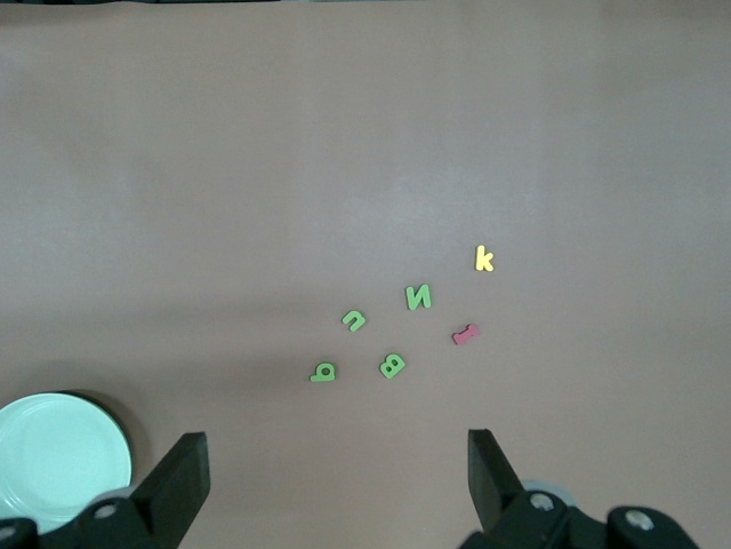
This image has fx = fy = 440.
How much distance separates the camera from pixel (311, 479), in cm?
60.7
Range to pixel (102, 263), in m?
0.578
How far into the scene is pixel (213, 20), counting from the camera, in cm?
56.5
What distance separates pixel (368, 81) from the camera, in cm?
57.7
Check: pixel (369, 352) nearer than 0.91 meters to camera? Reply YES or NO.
YES
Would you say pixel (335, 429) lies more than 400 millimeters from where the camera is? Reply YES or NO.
YES
